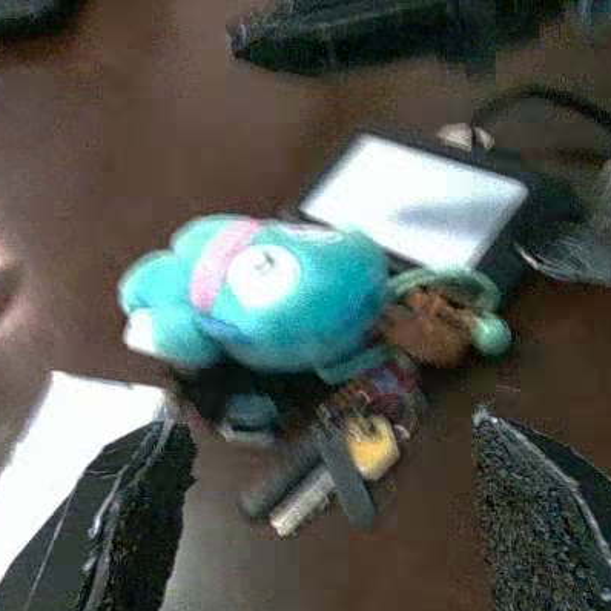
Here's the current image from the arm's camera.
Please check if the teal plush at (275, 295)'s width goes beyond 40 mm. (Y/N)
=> Y
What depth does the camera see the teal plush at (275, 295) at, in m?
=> 0.215 m
